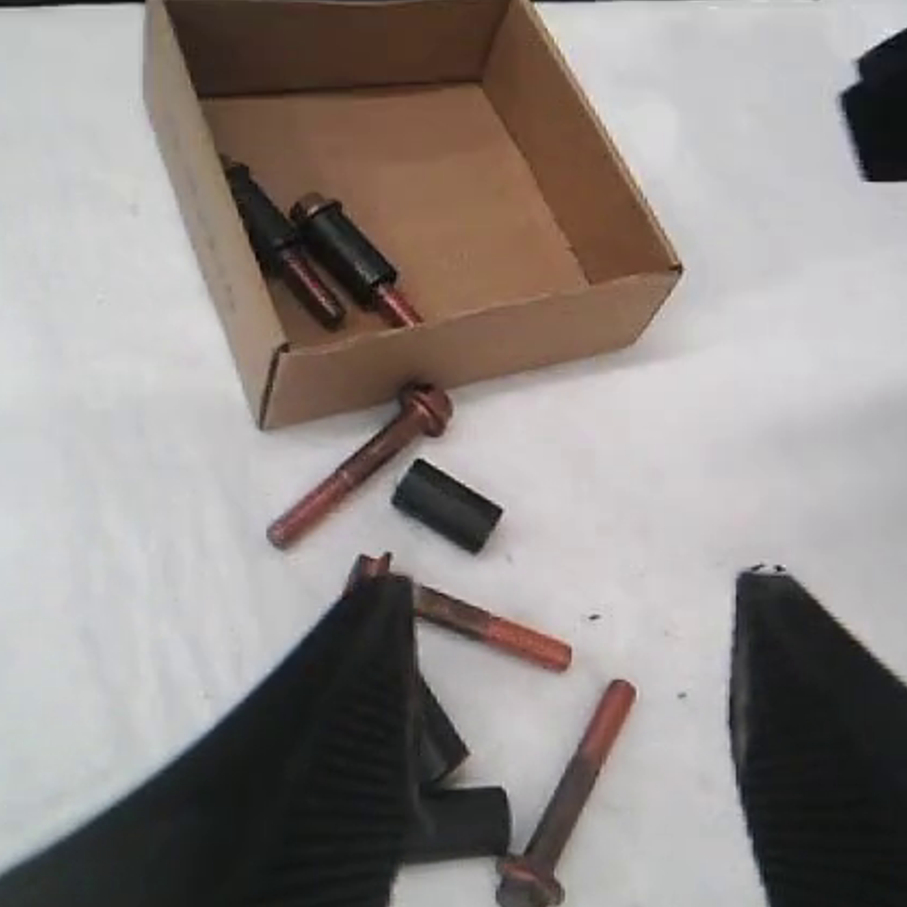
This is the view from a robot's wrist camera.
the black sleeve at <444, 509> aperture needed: 1.7 cm
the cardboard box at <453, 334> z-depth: 34.9 cm
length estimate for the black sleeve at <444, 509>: 3.4 cm
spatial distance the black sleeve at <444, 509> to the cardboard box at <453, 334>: 5.7 cm
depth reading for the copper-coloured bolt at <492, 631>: 32.8 cm
